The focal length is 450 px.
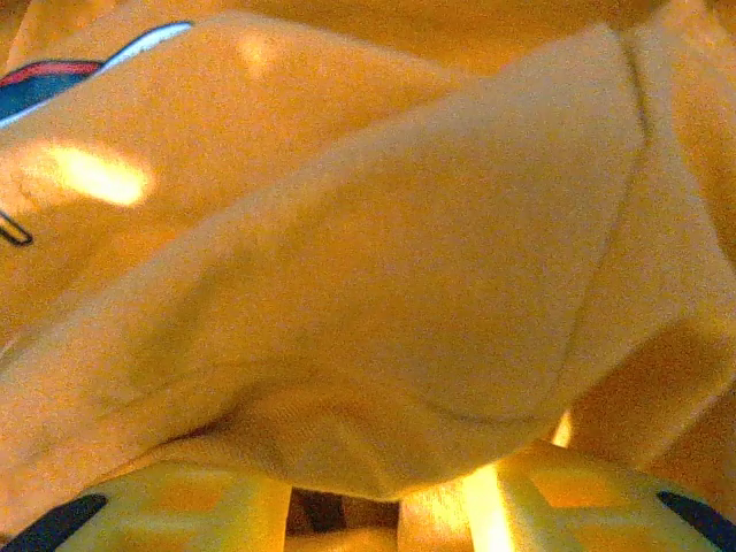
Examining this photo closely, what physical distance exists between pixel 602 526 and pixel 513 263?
0.041 meters

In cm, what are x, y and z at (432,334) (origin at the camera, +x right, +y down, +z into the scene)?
(1.1, 0.9, 7.6)

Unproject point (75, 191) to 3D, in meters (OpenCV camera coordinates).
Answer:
(-0.075, -0.023, 0.113)

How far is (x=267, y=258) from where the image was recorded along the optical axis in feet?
0.252

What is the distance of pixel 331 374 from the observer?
0.077 m

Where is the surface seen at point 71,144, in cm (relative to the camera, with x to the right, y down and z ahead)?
(-7.2, -3.3, 10.8)

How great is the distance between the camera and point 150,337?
0.248ft

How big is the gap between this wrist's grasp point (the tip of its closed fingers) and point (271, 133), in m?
0.077

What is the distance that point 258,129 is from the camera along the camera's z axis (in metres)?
0.111

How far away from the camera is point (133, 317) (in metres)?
0.075

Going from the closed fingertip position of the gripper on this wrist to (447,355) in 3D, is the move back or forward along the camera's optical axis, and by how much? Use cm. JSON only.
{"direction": "back", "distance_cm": 1.7}

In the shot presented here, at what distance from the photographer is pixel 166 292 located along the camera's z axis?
0.075 m

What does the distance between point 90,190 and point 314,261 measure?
7.3 cm

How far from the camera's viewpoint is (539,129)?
8.1 cm

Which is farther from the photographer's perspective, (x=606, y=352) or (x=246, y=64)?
(x=246, y=64)

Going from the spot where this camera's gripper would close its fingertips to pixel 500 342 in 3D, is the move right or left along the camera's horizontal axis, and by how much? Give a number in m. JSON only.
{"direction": "right", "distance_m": 0.021}

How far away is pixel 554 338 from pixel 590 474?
22 millimetres

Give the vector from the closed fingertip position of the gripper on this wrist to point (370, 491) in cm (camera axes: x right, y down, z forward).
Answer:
(-0.1, 0.0, -2.0)

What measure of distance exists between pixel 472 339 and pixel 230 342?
0.041 meters

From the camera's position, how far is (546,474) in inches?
2.78

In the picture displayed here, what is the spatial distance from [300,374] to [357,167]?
0.122 ft

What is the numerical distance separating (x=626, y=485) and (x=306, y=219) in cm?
6.4

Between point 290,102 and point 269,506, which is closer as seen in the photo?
point 269,506

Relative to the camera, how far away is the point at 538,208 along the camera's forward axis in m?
0.080

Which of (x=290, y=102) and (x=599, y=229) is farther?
(x=290, y=102)
